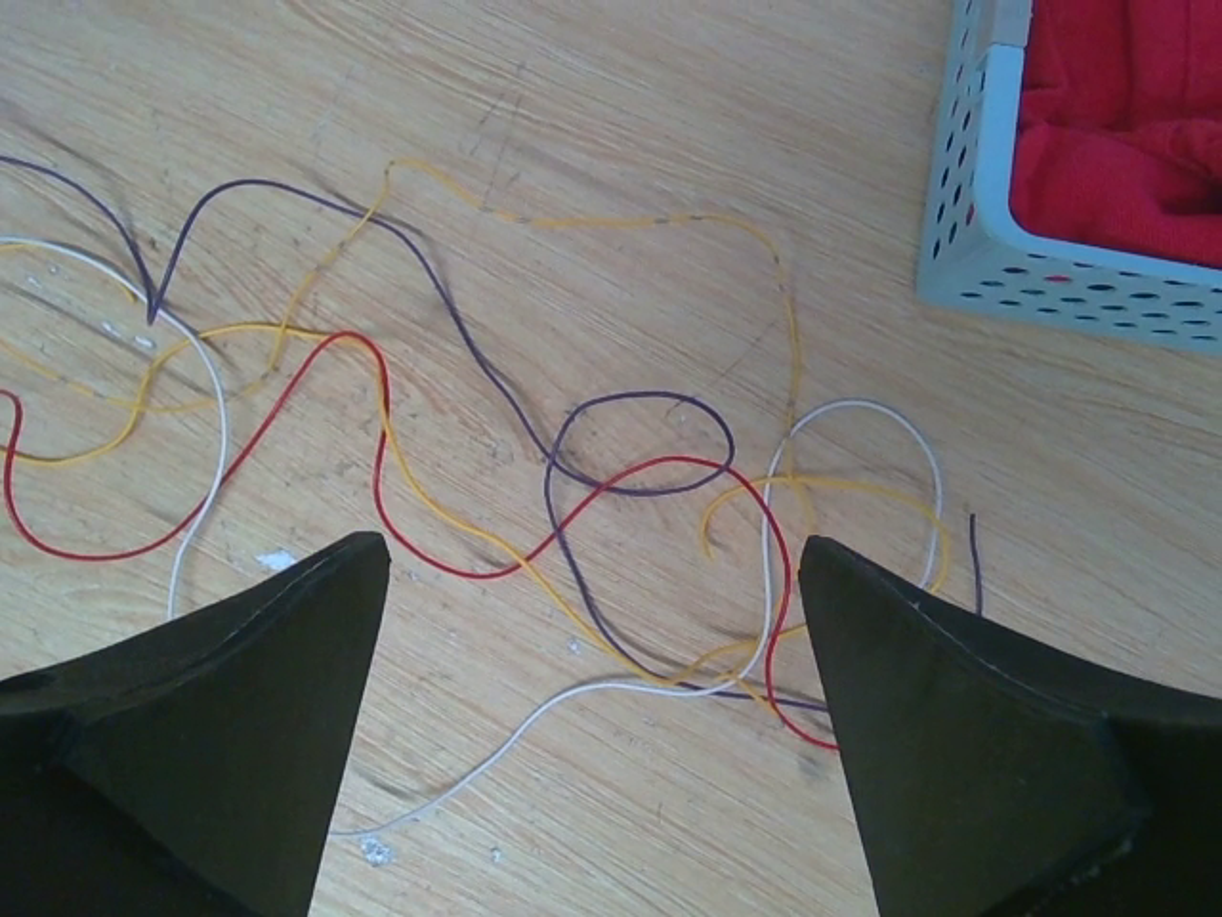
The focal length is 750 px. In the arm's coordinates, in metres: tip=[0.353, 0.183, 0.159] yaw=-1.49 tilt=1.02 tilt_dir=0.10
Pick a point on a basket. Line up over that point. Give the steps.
Basket: pixel (986, 266)
Going straight down, the gripper lands at: (623, 562)
Error right in the picture ≈ 0.125 m
Error up in the picture ≈ 0.098 m
Picture right, in the arm's axes = (cos(yaw), sin(yaw)) = (cos(-1.49), sin(-1.49)) = (0.081, -0.997)
Picture up, in the arm's axes = (-sin(yaw), cos(yaw)) = (0.997, 0.081)
Move = error right × picture right + error up × picture up = 0.125 × (0.081, -0.997) + 0.098 × (0.997, 0.081) = (0.108, -0.117) m
Target = tip + move = (0.353, 0.183) + (0.108, -0.117) = (0.461, 0.066) m
Length of the move = √(0.108² + (-0.117)²) = 0.159 m
Lined up to begin with (within 0.02 m)? 0.159 ≥ 0.02, so no
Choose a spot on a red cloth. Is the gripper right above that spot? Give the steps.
Red cloth: pixel (1117, 157)
Going straight down, the gripper lands at: (623, 562)
Error right in the picture ≈ 0.166 m
Error up in the picture ≈ 0.131 m
Picture right, in the arm's axes = (cos(yaw), sin(yaw)) = (cos(-1.49), sin(-1.49)) = (0.081, -0.997)
Picture up, in the arm's axes = (-sin(yaw), cos(yaw)) = (0.997, 0.081)
Move = error right × picture right + error up × picture up = 0.166 × (0.081, -0.997) + 0.131 × (0.997, 0.081) = (0.144, -0.155) m
Target = tip + move = (0.353, 0.183) + (0.144, -0.155) = (0.497, 0.028) m
Length of the move = √(0.144² + (-0.155)²) = 0.212 m
Lined up (within 0.02 m)? 0.212 ≥ 0.02, so no
